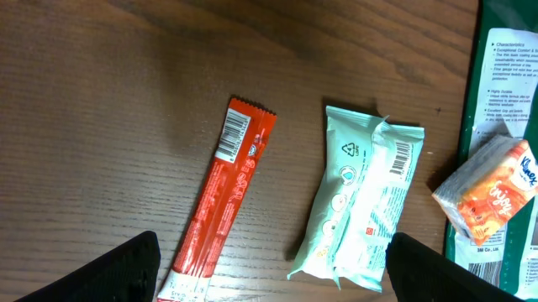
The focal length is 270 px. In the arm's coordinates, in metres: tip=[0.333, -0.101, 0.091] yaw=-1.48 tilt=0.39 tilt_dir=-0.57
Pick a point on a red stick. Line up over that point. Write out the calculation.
Red stick: at (224, 201)
Going straight down, the gripper lands at: (235, 181)
Offset right in the picture ≈ -0.008 m
Offset up in the picture ≈ -0.014 m
Picture right, in the arm's axes = (cos(yaw), sin(yaw)) = (cos(-1.48), sin(-1.48)) = (0.091, -0.996)
Picture up, in the arm's axes = (-sin(yaw), cos(yaw)) = (0.996, 0.091)
Move = offset right · picture right + offset up · picture up = -0.008 · (0.091, -0.996) + (-0.014) · (0.996, 0.091) = (-0.015, 0.007) m
Goal = tip + move = (0.333, -0.101) + (-0.015, 0.007) = (0.318, -0.094) m
Length of the move = √((-0.015)² + 0.007²) = 0.017 m
Already lined up (within 0.02 m)? 0.017 < 0.02, so yes
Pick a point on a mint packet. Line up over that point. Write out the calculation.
Mint packet: at (361, 205)
Going straight down, the gripper lands at: (235, 181)
Offset right in the picture ≈ 0.087 m
Offset up in the picture ≈ -0.018 m
Picture right, in the arm's axes = (cos(yaw), sin(yaw)) = (cos(-1.48), sin(-1.48)) = (0.091, -0.996)
Picture up, in the arm's axes = (-sin(yaw), cos(yaw)) = (0.996, 0.091)
Move = offset right · picture right + offset up · picture up = 0.087 · (0.091, -0.996) + (-0.018) · (0.996, 0.091) = (-0.010, -0.088) m
Goal = tip + move = (0.333, -0.101) + (-0.010, -0.088) = (0.323, -0.189) m
Length of the move = √((-0.010)² + (-0.088)²) = 0.089 m
Already lined up (within 0.02 m)? 0.089 ≥ 0.02, so no
